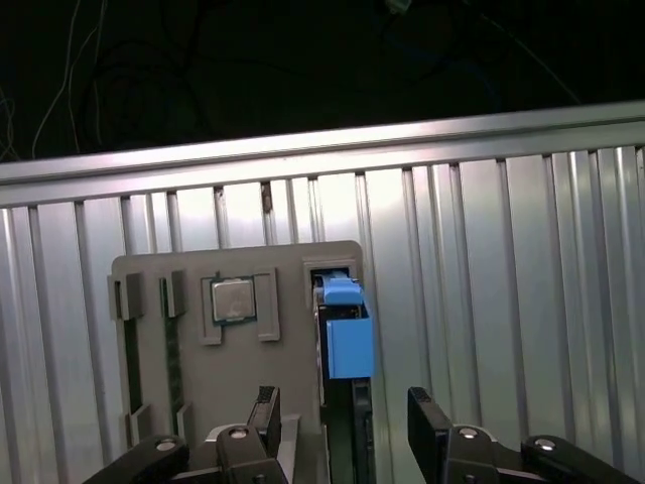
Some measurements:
> What distance separates pixel (98, 312) from the camera in inches?
13.3
> What's the range from the camera to the ribbed metal table @ (484, 303) in inches?
13.3
> How much is the distance from the square silver chip @ (234, 298) to pixel (274, 55) in inches?
39.7
> Need the camera-distance difference: pixel (88, 135) minus the disk @ (349, 343). Report lengths in inches.
37.9
> Please report the distance between the lens and the grey holder @ (251, 379). Report lengths in inches.
13.0
